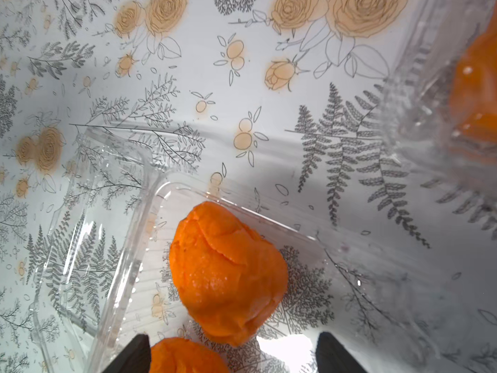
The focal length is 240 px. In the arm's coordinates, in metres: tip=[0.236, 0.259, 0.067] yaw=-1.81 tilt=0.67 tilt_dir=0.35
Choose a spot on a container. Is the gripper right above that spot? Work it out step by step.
Container: at (363, 293)
Spot straight below the gripper: (247, 329)
Gap right in the picture ≈ 0.053 m
Gap up in the picture ≈ 0.013 m
Picture right, in the arm's axes = (cos(yaw), sin(yaw)) = (cos(-1.81), sin(-1.81)) = (-0.237, -0.972)
Picture up, in the arm's axes = (-sin(yaw), cos(yaw)) = (0.972, -0.237)
Move = gap right * picture right + gap up * picture up = 0.053 * (-0.237, -0.972) + 0.013 * (0.972, -0.237) = (0.000, -0.055) m
New position = tip + move = (0.236, 0.259) + (0.000, -0.055) = (0.236, 0.204) m
Distance to move = sqrt(0.000^2 + (-0.055)^2) = 0.055 m
Lined up (within 0.02 m)? 0.055 >= 0.02, so no
